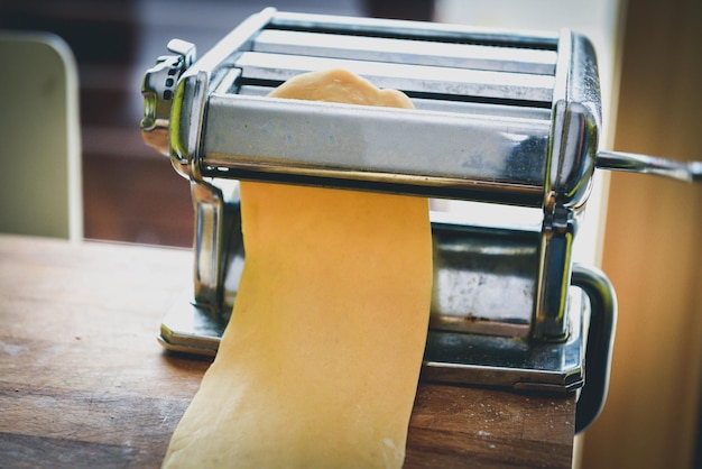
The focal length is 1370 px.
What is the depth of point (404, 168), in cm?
58.8
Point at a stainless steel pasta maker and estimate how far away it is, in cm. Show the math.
Location: (433, 153)
Opposite edges: (150, 72), (612, 292)
Span in the image = √((612 - 150)² + (292 - 72)²) = 512 px
Physical span ≈ 23.6 cm
Distance from the camera = focal length × physical span / span in the image = 1370 × 23.6 / 512 = 63.1 cm
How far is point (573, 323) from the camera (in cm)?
65.3
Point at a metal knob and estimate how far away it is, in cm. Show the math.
Location: (163, 92)
Opposite edges: (149, 145), (178, 39)
Span in the image = √((178 - 149)² + (145 - 39)²) = 110 px
Physical span ≈ 5.0 cm
Distance from the camera = focal length × physical span / span in the image = 1370 × 5.0 / 110 = 62.3 cm
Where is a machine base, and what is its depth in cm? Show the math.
Location: (437, 352)
Opposite edges: (162, 332), (582, 362)
Span in the image = √((582 - 162)² + (362 - 332)²) = 421 px
Physical span ≈ 19.4 cm
Distance from the camera = focal length × physical span / span in the image = 1370 × 19.4 / 421 = 63.1 cm
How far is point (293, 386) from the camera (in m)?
0.60
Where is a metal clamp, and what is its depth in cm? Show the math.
Location: (594, 342)
Opposite edges: (583, 430), (599, 270)
Span in the image = √((599 - 583)² + (430 - 270)²) = 161 px
Physical span ≈ 7.7 cm
Distance from the camera = focal length × physical span / span in the image = 1370 × 7.7 / 161 = 65.5 cm
